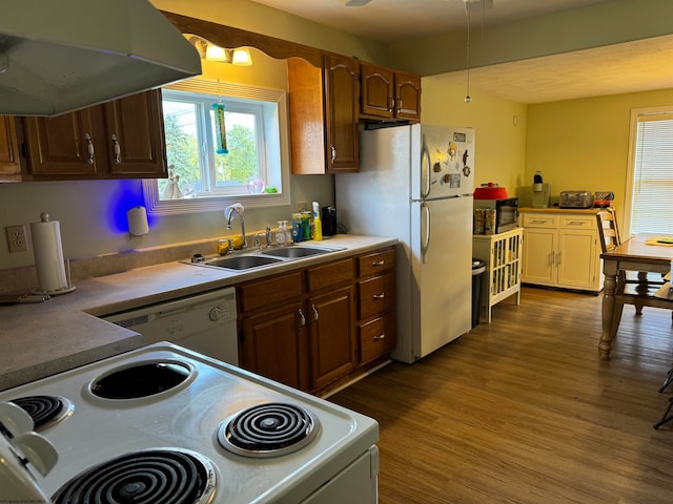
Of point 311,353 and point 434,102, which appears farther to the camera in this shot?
point 434,102

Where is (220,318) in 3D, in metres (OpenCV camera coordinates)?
(-0.52, 0.30, 2.09)

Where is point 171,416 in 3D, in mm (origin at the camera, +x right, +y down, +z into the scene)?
(-325, 325, 916)

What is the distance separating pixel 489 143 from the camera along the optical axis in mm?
5121

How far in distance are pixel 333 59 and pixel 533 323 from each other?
9.21 feet

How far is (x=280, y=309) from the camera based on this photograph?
7.88 feet

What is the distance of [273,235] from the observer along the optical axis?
3131 mm

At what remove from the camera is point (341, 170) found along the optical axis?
3.17m

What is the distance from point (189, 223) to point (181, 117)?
0.64 metres

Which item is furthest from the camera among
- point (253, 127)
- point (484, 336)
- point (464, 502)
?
point (484, 336)

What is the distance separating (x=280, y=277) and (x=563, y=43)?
8.62 feet

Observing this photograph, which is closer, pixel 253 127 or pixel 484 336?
pixel 253 127

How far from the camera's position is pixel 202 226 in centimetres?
280

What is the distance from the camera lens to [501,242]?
4.29 m

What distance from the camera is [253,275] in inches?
87.6

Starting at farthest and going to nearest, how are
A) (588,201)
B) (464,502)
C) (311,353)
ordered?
1. (588,201)
2. (311,353)
3. (464,502)

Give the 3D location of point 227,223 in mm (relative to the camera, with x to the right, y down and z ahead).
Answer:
(-653, -173, 2783)

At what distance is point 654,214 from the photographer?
5176mm

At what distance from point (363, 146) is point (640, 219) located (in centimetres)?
382

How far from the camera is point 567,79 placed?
13.9 ft

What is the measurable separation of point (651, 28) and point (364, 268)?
2.38 metres

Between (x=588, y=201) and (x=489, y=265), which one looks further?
(x=588, y=201)

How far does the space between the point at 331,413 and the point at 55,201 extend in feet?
6.22
